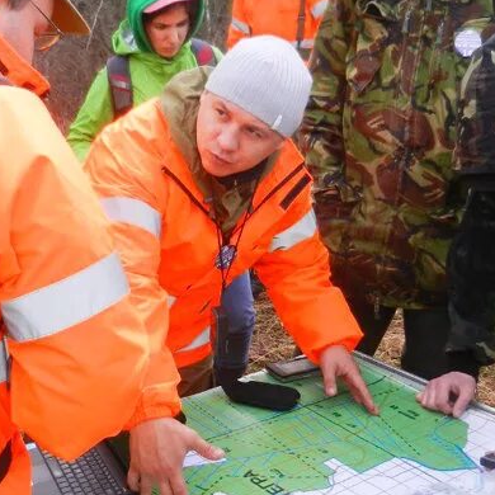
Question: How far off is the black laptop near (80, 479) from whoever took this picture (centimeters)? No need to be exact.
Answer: 137

